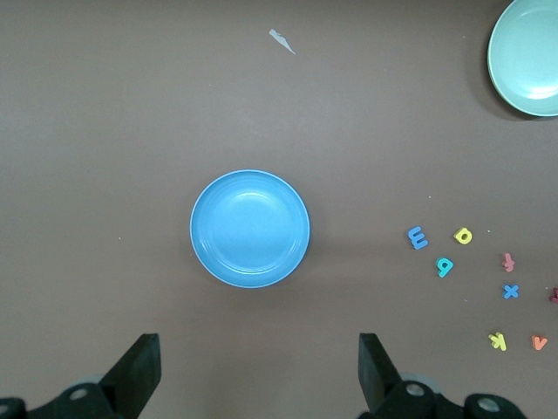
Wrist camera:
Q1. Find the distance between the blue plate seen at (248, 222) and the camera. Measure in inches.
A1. 22.7

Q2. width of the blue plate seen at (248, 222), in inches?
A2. 7.8

